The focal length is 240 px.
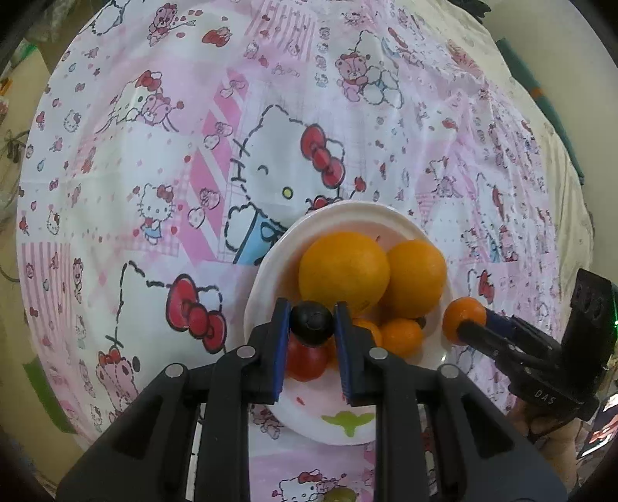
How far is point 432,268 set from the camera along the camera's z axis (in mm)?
162

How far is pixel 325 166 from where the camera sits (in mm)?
190

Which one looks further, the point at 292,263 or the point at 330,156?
the point at 330,156

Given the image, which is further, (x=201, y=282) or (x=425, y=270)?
(x=425, y=270)

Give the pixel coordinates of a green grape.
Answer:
[340, 494]

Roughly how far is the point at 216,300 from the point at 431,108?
36.8cm

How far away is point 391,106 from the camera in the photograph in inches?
8.47

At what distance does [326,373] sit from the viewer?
168 mm

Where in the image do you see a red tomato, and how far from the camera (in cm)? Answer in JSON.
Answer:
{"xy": [305, 359], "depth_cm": 13.9}

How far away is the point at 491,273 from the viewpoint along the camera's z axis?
0.830 ft

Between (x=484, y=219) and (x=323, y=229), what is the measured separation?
10.35 inches

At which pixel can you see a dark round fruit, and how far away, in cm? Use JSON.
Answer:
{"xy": [312, 319], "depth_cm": 10.7}

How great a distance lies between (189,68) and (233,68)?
41mm

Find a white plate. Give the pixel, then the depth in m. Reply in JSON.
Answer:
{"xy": [270, 267], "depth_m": 0.146}

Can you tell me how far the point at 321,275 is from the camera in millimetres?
137

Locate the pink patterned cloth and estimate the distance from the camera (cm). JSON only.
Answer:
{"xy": [155, 174], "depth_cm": 12.0}

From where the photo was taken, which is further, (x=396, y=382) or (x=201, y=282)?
(x=201, y=282)

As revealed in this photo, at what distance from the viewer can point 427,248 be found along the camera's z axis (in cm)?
16.8

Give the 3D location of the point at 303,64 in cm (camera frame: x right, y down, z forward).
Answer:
(-0.7, -19.2, 19.6)

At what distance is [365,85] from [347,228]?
17.6 cm

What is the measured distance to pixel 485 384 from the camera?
24.1 cm

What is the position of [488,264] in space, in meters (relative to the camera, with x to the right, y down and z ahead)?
(0.235, 0.022, 0.250)

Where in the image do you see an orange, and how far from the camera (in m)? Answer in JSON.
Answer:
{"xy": [462, 317], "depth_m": 0.157}
